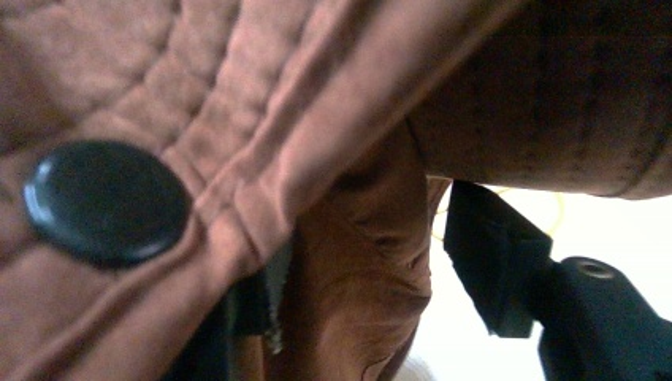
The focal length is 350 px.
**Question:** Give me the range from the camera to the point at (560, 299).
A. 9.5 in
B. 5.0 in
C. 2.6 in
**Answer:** C

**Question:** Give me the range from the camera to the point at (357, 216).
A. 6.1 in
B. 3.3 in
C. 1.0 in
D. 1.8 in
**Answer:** B

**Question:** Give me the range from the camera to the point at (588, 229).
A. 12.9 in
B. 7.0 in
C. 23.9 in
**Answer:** A

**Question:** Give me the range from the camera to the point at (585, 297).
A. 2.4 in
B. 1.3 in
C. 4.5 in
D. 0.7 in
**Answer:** A

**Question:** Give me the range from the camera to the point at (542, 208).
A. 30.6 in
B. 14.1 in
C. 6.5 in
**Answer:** B

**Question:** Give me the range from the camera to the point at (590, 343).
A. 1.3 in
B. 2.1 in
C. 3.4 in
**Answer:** B

